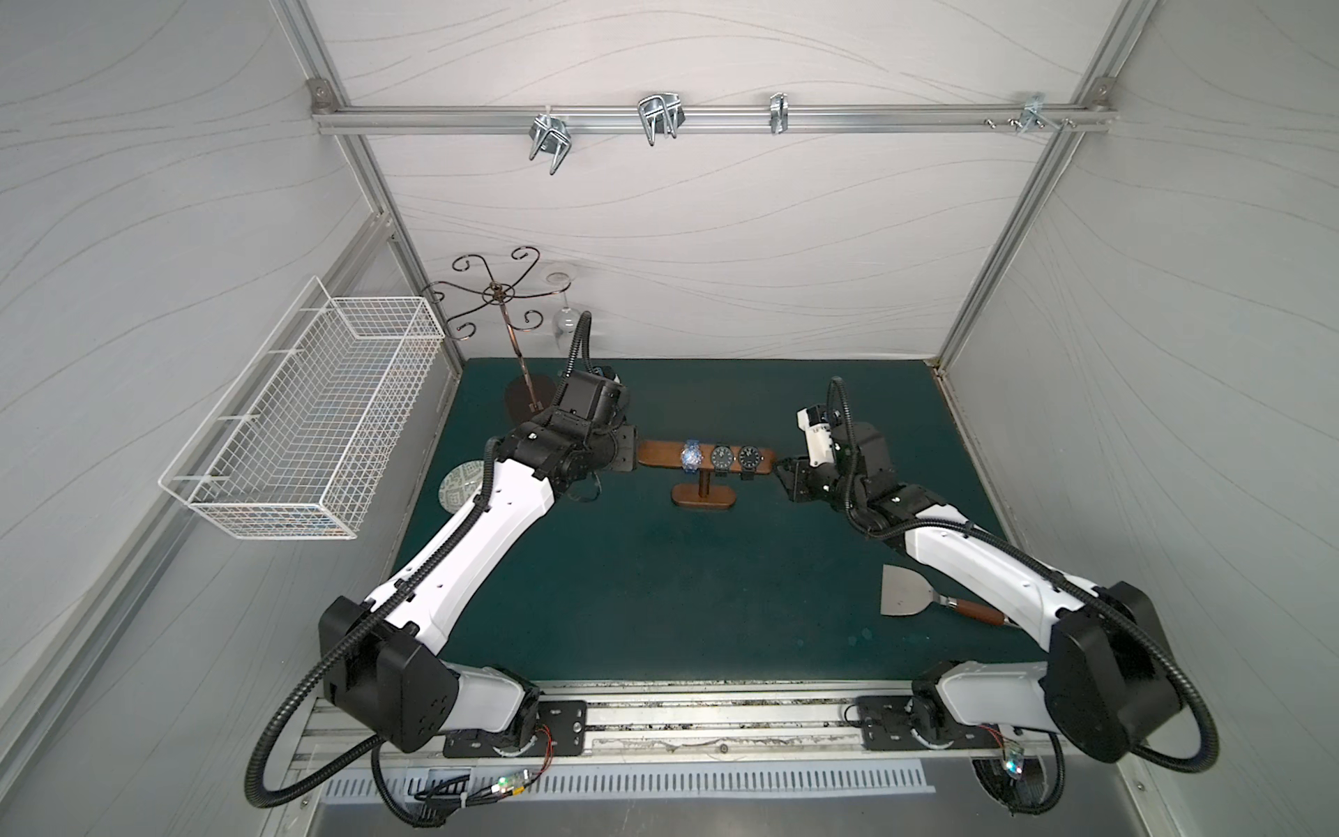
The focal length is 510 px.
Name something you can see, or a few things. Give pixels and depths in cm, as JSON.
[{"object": "blue translucent watch", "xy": [691, 457], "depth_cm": 87.1}, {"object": "wooden T-shaped watch stand", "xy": [651, 453], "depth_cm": 88.8}, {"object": "white wire basket", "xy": [307, 435], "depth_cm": 70.2}, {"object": "aluminium crossbar rail", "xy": [345, 105], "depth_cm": 81.1}, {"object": "black wire glass holder stand", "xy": [533, 399], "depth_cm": 111.3}, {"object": "white slotted cable duct", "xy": [399, 785], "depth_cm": 71.1}]
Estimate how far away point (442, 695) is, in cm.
43.8
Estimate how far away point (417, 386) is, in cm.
75.2
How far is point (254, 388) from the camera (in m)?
0.65
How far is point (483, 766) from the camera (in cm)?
72.2
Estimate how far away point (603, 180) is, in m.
0.91
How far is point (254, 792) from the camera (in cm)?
34.5
